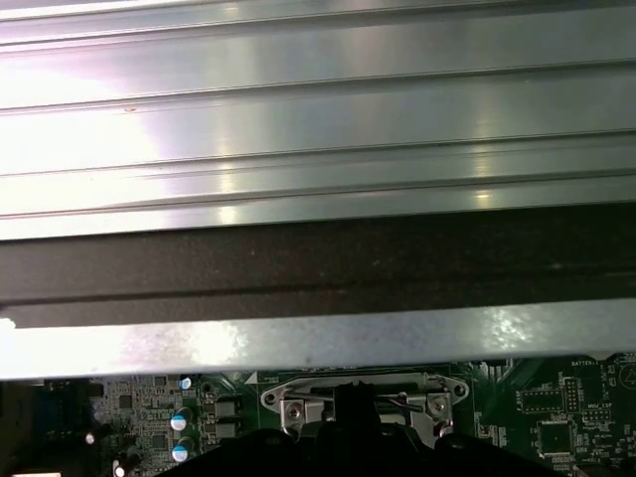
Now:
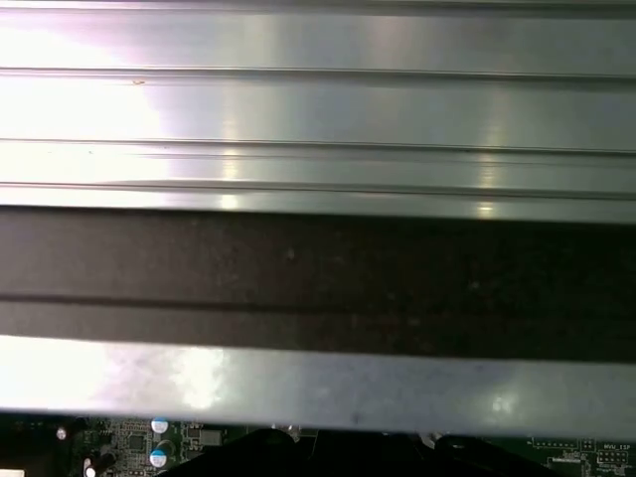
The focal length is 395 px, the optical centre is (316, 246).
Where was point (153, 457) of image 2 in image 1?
[175, 453]
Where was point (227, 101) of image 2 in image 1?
[216, 120]
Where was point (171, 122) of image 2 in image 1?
[164, 144]
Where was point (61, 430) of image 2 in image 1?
[89, 436]
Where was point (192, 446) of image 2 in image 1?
[210, 440]
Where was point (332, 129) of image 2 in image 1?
[316, 138]
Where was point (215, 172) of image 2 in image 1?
[211, 186]
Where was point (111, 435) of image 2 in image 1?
[135, 437]
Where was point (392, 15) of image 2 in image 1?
[363, 25]
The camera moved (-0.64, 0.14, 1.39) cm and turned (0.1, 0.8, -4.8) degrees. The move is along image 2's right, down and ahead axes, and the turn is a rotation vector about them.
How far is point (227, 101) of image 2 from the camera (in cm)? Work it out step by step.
Same point in image 1: (216, 120)
Lens distortion: small
Without the rotation = (216, 120) rotated by (-0.1, -0.8, 4.8) degrees = (221, 112)
Disparity in y = 112 - 101 = 11 px
Pixels from centre = 112 - 246 = -134 px
Depth = (focal length * move down - pixels from centre * move ahead) / disparity = (395 * 0.14 - (-134) * 1.39) / 11 = (55.3 - (-186.26)) / 11 = 241.56 / 11 = 22.0 cm
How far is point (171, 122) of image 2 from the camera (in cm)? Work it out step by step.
Same point in image 1: (164, 144)
Lens distortion: small
Without the rotation = (164, 144) rotated by (-0.1, -0.8, 4.8) degrees = (167, 132)
Disparity in y = 132 - 122 = 10 px
Pixels from centre = 132 - 246 = -114 px
Depth = (focal length * move down - pixels from centre * move ahead) / disparity = (395 * 0.14 - (-114) * 1.39) / 10 = (55.3 - (-158.46)) / 10 = 213.76 / 10 = 21.4 cm
